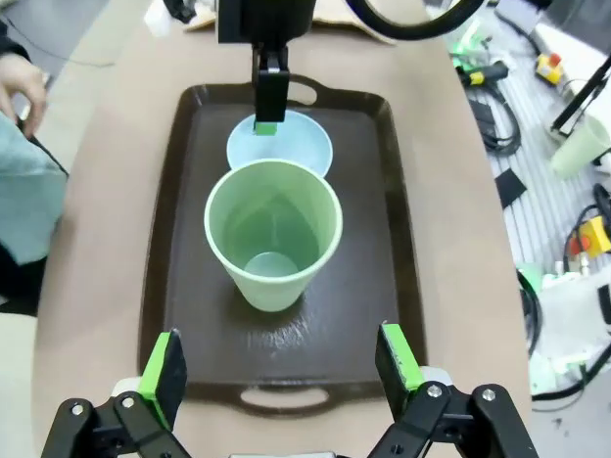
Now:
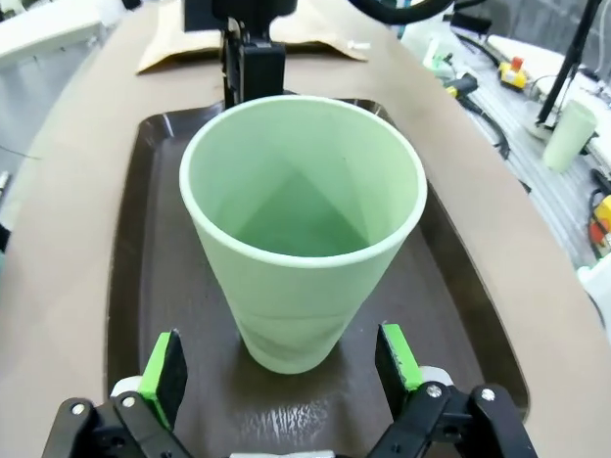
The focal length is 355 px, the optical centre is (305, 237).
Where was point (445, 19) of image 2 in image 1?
[489, 4]
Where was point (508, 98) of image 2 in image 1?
[538, 91]
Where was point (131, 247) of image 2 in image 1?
[167, 202]
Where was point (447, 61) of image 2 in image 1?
[485, 44]
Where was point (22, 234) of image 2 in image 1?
[78, 176]
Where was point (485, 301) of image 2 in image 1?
[415, 292]
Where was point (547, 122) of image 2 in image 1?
[563, 129]
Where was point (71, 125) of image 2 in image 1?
[122, 78]
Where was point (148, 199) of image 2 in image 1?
[183, 161]
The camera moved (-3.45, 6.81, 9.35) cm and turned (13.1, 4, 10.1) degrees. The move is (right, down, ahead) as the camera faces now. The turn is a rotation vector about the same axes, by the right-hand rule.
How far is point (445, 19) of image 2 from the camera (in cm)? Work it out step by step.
Same point in image 1: (489, 4)
Lens distortion: too large to triangulate
Estimated depth ≈ 76.2 cm
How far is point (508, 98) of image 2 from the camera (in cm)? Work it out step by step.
Same point in image 1: (538, 91)
Lens distortion: too large to triangulate
Estimated depth ≈ 84.2 cm
